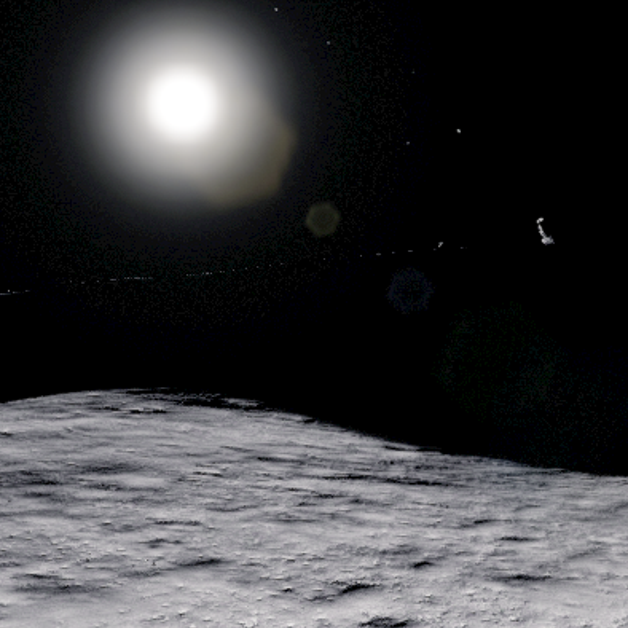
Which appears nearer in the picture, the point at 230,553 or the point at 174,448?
the point at 230,553

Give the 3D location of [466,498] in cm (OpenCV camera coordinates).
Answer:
(359, 421, 1209)

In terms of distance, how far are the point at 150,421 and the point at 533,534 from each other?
1480 cm

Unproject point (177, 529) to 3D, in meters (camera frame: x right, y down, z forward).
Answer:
(-2.22, 3.59, 9.40)

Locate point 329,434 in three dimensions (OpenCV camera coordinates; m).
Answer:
(0.70, 4.40, 19.65)

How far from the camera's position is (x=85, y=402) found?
2484cm

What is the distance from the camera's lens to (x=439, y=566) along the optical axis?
7920mm

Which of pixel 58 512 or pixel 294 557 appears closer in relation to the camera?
pixel 294 557

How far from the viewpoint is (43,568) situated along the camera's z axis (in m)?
7.68

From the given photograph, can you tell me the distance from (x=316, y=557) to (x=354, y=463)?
24.9ft

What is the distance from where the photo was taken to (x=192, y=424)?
2016cm

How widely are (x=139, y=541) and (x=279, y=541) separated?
2.18 metres

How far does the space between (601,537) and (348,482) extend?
19.2 feet

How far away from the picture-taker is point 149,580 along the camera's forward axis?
7283 millimetres

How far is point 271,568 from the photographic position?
7.77 metres

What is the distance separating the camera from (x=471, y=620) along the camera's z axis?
618cm

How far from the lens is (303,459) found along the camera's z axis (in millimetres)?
15769

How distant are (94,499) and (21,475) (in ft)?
9.30

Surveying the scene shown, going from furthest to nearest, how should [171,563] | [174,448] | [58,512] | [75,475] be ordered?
[174,448] → [75,475] → [58,512] → [171,563]

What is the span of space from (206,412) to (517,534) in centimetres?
1551

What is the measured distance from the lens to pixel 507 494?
12.5 m

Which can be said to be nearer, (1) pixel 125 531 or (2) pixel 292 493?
(1) pixel 125 531

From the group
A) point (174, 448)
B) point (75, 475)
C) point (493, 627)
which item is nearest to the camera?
point (493, 627)
